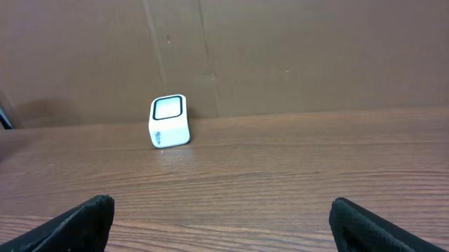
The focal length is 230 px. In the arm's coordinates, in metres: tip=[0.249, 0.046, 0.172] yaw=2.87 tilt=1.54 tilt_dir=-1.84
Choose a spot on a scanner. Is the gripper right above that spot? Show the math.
Scanner: pixel (169, 120)
Where the gripper would land: below the picture
Error right in the picture ≈ -0.143 m
Error up in the picture ≈ 0.396 m
Picture right, in the arm's axes = (cos(yaw), sin(yaw)) = (cos(2.87), sin(2.87)) = (-0.963, 0.268)
Picture up, in the arm's axes = (-sin(yaw), cos(yaw)) = (-0.268, -0.963)
Move = error right × picture right + error up × picture up = -0.143 × (-0.963, 0.268) + 0.396 × (-0.268, -0.963) = (0.032, -0.420) m
Goal = tip + move = (0.249, 0.046) + (0.032, -0.420) = (0.281, -0.374) m
Length of the move = √(0.032² + (-0.420)²) = 0.421 m
Lined up (within 0.02 m)? 0.421 ≥ 0.02, so no
